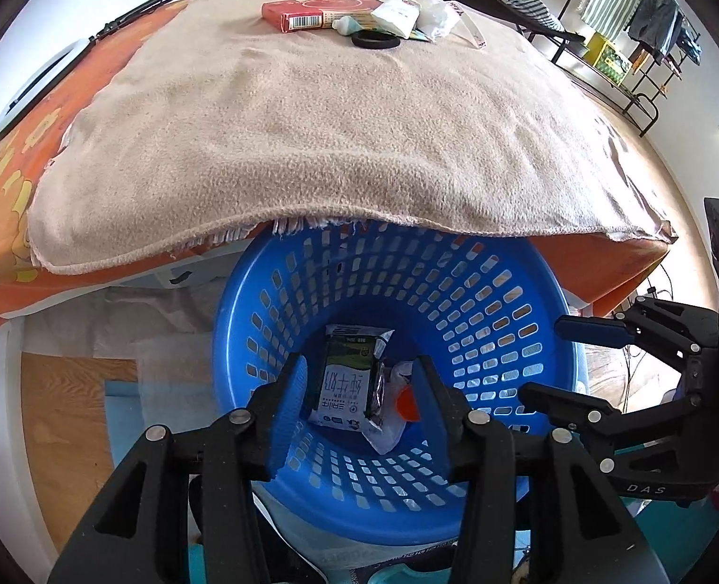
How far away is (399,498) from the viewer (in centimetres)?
16.8

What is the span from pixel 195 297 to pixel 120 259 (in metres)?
0.310

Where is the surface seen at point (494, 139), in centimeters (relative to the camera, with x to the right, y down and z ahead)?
(8.7, -9.8, 15.4)

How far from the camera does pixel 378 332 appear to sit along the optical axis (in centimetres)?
36.2

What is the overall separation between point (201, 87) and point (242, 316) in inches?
5.96

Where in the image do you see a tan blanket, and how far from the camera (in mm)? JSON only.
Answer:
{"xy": [337, 131], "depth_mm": 131}

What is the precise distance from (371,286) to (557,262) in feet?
0.764

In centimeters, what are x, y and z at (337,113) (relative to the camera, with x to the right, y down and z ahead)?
(-1.2, -9.6, 13.6)

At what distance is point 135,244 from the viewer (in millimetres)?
104

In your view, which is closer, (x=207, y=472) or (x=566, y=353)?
(x=207, y=472)

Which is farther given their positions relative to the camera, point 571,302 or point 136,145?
point 571,302

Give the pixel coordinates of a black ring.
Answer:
(375, 39)

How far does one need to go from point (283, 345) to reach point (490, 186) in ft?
0.753

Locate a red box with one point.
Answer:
(319,13)

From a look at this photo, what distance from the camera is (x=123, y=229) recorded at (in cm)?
10.0

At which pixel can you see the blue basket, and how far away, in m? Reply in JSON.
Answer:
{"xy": [540, 292], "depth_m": 0.199}

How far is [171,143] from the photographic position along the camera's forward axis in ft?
0.373

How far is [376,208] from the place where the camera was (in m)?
0.124

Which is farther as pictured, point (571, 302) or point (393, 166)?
point (571, 302)

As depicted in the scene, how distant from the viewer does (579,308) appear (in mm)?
376

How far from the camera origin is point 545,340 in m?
0.195
